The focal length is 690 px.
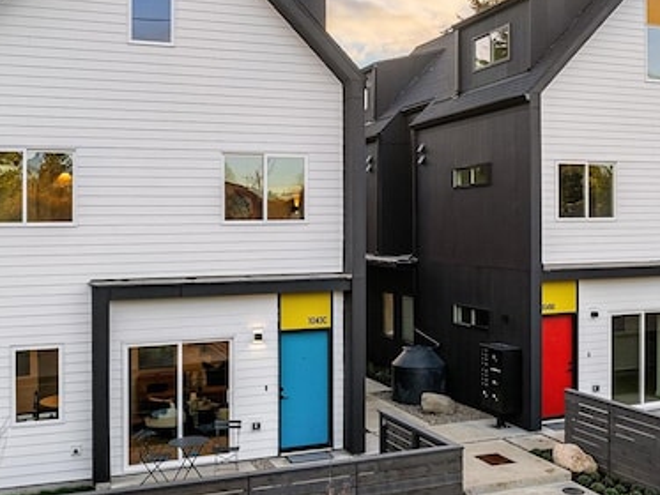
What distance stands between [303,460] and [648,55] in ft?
33.9

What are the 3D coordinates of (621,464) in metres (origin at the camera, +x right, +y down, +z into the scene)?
(4.29, 3.18, 10.08)

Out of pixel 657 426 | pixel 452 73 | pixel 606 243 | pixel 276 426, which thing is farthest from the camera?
pixel 452 73

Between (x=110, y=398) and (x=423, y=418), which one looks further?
(x=423, y=418)

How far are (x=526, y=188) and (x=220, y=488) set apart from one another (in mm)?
8188

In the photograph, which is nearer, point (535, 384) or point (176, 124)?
point (176, 124)

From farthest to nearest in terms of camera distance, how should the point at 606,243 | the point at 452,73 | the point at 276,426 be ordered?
the point at 452,73
the point at 606,243
the point at 276,426

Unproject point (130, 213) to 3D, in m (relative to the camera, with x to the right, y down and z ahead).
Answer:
(-3.00, -0.52, 10.49)

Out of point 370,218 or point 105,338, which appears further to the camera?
point 370,218

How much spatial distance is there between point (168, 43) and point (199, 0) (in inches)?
33.0

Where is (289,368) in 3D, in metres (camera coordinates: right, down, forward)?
(-0.66, 1.98, 11.37)

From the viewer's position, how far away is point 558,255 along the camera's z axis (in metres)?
13.0

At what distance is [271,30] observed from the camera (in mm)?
11071

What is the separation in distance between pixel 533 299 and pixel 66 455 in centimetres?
822

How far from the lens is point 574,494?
31.8 feet

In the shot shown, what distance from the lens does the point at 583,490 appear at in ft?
32.3

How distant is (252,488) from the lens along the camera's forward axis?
7.43 metres

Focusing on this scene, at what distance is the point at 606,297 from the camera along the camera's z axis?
13.5 m

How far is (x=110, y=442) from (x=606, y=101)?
427 inches

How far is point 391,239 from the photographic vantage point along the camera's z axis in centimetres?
1832

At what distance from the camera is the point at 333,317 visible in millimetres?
11571

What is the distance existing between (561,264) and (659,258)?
2.47 metres

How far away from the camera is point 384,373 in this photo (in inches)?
728
